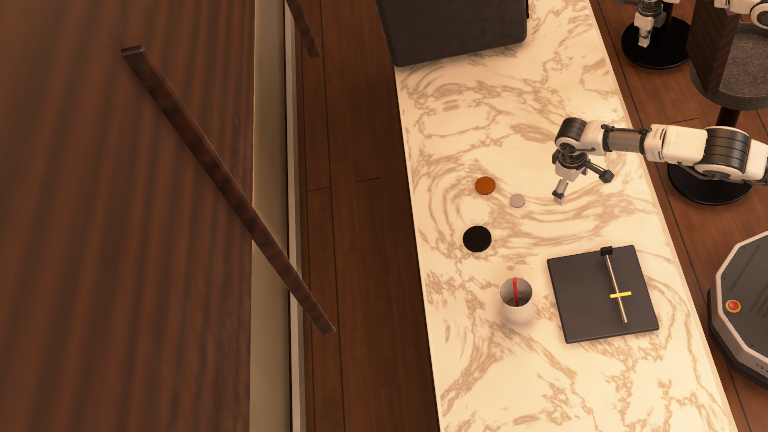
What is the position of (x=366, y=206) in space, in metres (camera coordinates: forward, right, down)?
(3.292, -0.080, -0.043)

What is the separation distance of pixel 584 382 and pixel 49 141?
1461 mm

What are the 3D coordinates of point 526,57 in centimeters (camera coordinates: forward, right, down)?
(230.3, 45.6, -50.7)

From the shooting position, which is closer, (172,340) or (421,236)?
(172,340)

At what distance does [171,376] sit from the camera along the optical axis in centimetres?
72.6

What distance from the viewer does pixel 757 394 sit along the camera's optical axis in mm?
2554

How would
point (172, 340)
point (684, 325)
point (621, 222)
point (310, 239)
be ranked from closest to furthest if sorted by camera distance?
1. point (172, 340)
2. point (684, 325)
3. point (621, 222)
4. point (310, 239)

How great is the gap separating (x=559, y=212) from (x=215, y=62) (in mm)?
1219

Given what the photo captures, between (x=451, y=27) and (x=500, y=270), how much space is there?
0.79 metres

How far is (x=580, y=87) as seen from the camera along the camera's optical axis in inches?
86.62

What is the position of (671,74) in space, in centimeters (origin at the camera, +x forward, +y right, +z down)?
(333.2, 133.1, -65.5)

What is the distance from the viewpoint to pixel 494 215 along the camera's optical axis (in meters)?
2.03

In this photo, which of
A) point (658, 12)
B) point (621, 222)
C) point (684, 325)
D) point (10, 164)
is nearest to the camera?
point (10, 164)

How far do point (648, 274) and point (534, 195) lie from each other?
0.38m

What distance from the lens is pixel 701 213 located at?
2.95 meters

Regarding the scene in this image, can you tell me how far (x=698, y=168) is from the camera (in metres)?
1.49

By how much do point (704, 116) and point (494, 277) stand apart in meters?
1.78

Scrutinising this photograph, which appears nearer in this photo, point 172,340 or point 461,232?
point 172,340

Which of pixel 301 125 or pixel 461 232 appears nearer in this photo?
pixel 461 232

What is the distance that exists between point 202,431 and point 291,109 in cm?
291.7

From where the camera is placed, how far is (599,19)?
3588 millimetres

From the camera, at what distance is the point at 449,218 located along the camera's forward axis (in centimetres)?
205.5

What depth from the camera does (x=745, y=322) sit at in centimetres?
244.0
